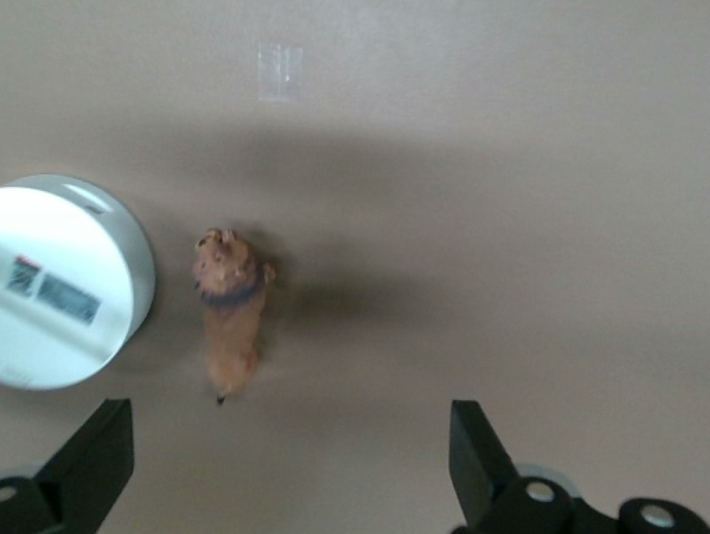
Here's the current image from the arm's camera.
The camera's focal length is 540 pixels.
The axial distance from the jaws to the brown plush at x=231, y=278 is 8.8 cm.
On the wrist cam picture, the brown plush at x=231, y=278 is away from where the fingers aim, vertically, by 2.2 cm up.
The left/right displacement of the brown plush at x=231, y=278 relative to the tool tip is 3.4 cm to the left.
